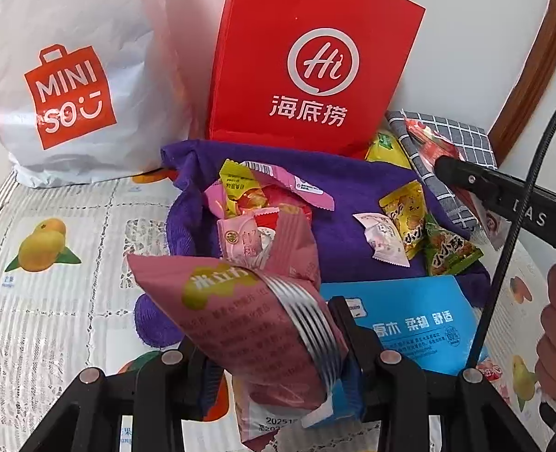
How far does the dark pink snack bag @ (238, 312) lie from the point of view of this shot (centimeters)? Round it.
7 cm

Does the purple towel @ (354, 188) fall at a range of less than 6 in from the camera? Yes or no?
no

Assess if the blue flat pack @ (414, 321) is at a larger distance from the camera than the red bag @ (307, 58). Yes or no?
no

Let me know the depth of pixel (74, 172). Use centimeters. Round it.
25 cm

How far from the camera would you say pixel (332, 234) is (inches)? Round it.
12 in

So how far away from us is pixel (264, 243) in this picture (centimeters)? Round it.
21 cm

